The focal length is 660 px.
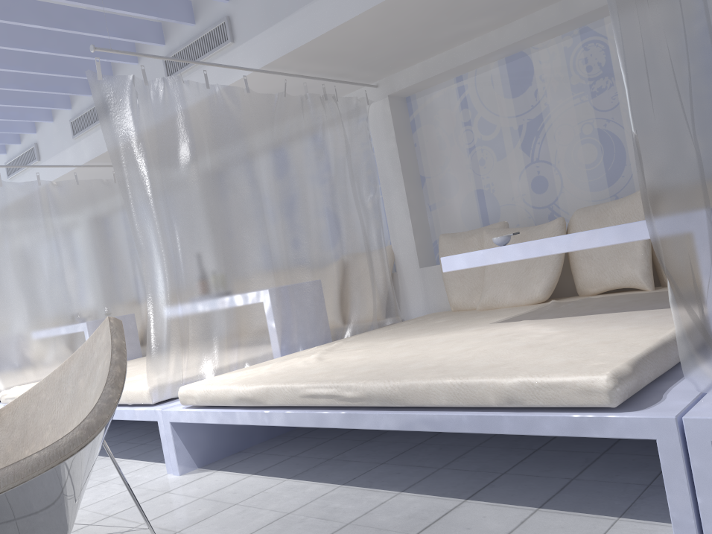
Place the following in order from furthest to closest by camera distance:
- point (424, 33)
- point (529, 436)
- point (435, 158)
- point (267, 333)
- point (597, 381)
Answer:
point (435, 158) → point (424, 33) → point (267, 333) → point (529, 436) → point (597, 381)

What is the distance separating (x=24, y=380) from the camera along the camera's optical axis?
4.62 metres

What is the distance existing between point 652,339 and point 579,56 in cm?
234

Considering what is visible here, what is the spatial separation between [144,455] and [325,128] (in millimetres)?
2126

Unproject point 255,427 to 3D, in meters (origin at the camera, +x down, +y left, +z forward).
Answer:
(0.80, 0.50, 3.28)

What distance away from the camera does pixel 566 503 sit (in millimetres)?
1876

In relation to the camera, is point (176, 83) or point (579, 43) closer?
point (176, 83)

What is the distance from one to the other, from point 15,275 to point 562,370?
4206mm

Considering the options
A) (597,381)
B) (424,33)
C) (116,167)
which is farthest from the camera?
(424,33)

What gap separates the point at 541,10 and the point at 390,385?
259cm

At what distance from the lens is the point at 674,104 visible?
1.78 m

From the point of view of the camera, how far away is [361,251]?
4.11 m

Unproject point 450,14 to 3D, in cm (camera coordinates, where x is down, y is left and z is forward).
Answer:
(-133, -50, 350)

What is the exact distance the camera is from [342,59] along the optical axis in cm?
391

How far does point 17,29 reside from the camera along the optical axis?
3996 millimetres

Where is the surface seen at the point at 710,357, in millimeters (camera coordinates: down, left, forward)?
(209, -816, 1529)

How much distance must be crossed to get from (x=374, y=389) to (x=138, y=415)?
1.53 meters

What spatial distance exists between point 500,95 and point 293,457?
2551 millimetres

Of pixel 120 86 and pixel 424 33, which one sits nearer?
pixel 120 86

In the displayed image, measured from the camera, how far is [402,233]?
4.50 metres

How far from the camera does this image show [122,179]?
3056mm

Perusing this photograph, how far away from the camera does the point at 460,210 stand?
14.5ft

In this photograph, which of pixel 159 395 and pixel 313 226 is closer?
pixel 159 395
